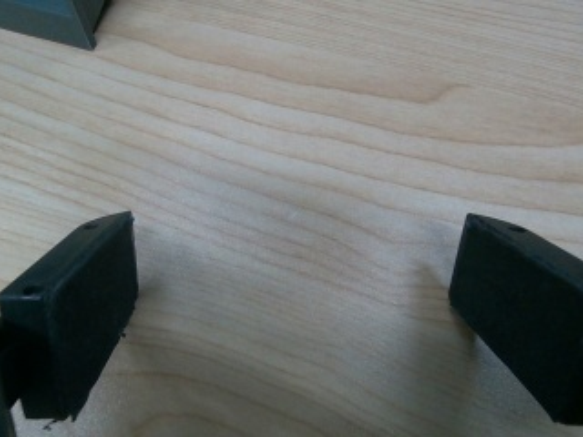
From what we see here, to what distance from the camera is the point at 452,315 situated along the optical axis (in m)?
0.104

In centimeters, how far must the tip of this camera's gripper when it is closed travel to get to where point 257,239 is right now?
0.8

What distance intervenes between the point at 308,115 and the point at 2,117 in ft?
0.333

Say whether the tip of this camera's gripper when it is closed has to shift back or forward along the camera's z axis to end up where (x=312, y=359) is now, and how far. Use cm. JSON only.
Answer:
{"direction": "back", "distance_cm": 1.7}

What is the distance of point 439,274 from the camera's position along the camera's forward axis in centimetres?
10.9

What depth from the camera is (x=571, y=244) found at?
0.116 meters

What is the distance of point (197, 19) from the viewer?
150 mm

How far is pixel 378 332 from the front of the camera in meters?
0.100

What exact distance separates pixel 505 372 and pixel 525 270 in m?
0.038

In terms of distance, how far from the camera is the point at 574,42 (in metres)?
0.155

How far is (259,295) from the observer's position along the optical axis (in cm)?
10.2

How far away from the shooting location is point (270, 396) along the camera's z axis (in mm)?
91

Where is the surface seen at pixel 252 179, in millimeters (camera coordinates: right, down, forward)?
(-12, -12, 118)

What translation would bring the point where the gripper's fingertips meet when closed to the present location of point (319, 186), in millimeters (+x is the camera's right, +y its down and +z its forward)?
(10, -16, 6)

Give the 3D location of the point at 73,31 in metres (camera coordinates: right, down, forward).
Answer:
(-0.077, -0.066, 0.133)

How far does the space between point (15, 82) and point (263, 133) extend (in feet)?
0.295

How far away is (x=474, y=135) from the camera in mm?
131

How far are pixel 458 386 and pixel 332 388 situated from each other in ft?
0.096

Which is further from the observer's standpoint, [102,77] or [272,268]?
[102,77]

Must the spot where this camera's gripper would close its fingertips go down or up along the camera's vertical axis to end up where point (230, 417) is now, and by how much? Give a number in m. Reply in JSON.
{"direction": "down", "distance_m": 0.039}

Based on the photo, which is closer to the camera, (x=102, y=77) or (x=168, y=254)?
(x=168, y=254)

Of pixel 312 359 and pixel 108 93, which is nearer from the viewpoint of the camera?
pixel 312 359

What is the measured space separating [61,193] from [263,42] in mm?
88

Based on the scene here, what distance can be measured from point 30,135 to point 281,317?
9.8 centimetres

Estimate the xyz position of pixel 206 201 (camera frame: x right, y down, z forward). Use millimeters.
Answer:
(-25, -5, 113)
